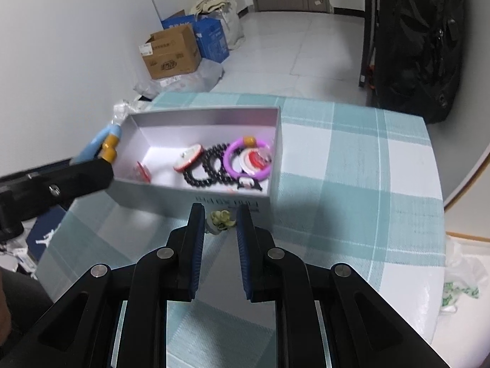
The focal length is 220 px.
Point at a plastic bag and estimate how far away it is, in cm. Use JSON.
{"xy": [208, 73], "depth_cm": 110.4}
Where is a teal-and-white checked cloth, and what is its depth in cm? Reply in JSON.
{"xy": [360, 201], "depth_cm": 17.3}
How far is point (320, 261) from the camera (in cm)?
15.1
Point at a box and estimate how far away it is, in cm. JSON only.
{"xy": [171, 53], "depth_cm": 99.4}
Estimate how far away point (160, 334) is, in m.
0.044
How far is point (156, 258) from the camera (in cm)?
7.3
